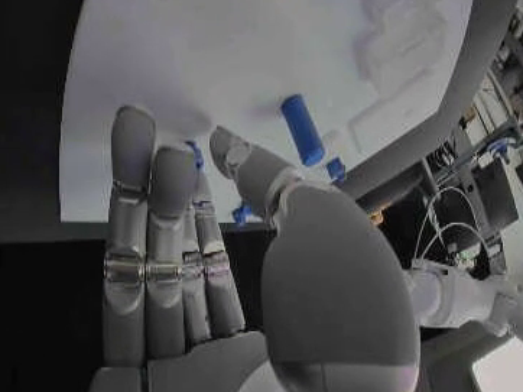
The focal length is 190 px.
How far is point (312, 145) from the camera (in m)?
0.11
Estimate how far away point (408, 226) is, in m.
2.13
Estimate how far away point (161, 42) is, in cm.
6.5
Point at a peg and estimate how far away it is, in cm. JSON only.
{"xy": [302, 129], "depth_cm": 11.2}
